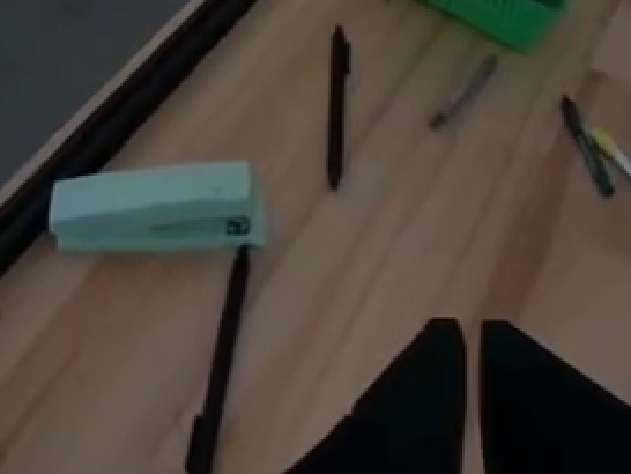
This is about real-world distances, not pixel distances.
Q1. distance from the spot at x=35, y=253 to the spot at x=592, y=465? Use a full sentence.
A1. Taking depth into account, the spot at x=35, y=253 and the spot at x=592, y=465 are 436 millimetres apart.

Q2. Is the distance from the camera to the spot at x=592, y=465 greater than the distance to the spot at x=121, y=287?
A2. no

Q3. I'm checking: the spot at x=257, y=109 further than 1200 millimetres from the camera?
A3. no

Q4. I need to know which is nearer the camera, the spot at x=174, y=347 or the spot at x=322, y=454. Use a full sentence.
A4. From the camera's viewpoint, the closer of the spot at x=174, y=347 and the spot at x=322, y=454 is the spot at x=322, y=454.

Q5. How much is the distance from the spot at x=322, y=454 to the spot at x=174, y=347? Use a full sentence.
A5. From the spot at x=322, y=454 to the spot at x=174, y=347 it is 373 millimetres.

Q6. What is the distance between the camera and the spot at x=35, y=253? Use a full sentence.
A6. The spot at x=35, y=253 appears at a camera distance of 457 millimetres.

